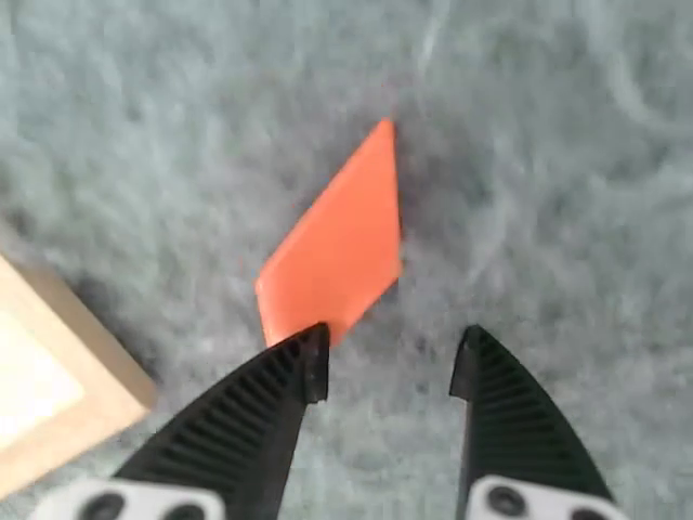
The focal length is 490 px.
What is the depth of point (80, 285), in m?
0.127
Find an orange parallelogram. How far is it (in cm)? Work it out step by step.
Location: (336, 262)
Edges: (306, 213), (391, 283)
Span in pixels = √((391 - 306)² + (283 - 213)²) = 110 px
True span ≈ 2.6 cm
Depth = focal length · true span / span in pixels = 490 · 2.6 / 110 = 11.6 cm
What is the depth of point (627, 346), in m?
0.122
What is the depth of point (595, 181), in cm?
10.8
